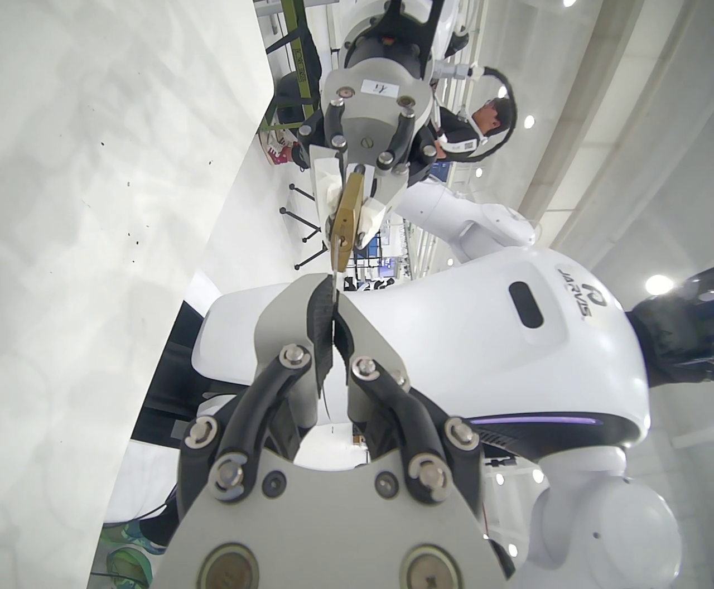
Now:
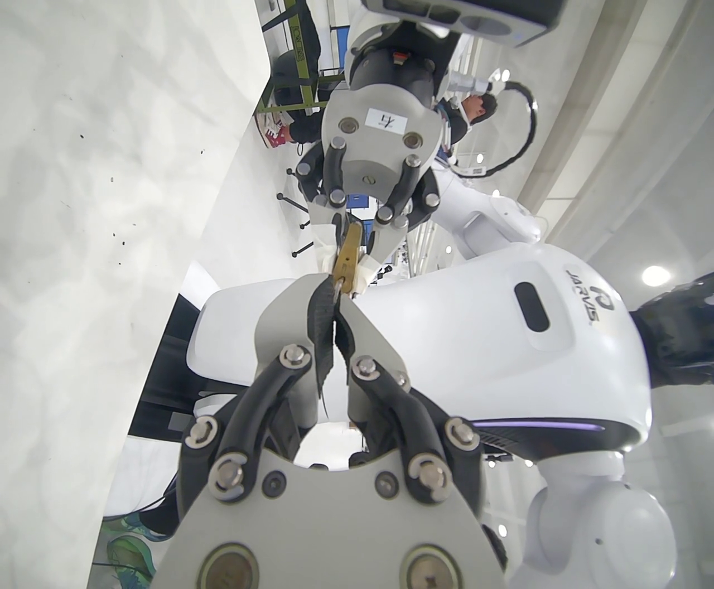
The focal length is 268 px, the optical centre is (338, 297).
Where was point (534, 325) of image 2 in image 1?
[528, 322]
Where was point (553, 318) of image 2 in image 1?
[546, 314]
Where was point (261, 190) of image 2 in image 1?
[264, 204]
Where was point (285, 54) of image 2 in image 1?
[287, 76]
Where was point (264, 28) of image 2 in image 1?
[268, 50]
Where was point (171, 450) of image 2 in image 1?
[173, 457]
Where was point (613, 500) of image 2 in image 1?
[611, 493]
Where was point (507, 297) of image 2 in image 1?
[502, 296]
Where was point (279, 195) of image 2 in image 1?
[282, 209]
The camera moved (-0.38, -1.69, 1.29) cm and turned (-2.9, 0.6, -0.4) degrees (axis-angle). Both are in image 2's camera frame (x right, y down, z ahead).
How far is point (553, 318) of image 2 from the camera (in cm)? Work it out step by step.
Same point in image 1: (546, 314)
Lens distortion: too large to triangulate
Estimated depth ≈ 29.2 cm
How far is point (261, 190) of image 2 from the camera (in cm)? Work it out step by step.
Same point in image 1: (264, 204)
Lens distortion: small
Without the rotation = (264, 204) rotated by (2.9, -0.6, 0.4) degrees = (260, 188)
Parallax in y = 188 − 190 = -2 px, too small to triangulate
Estimated depth ≈ 200.0 cm
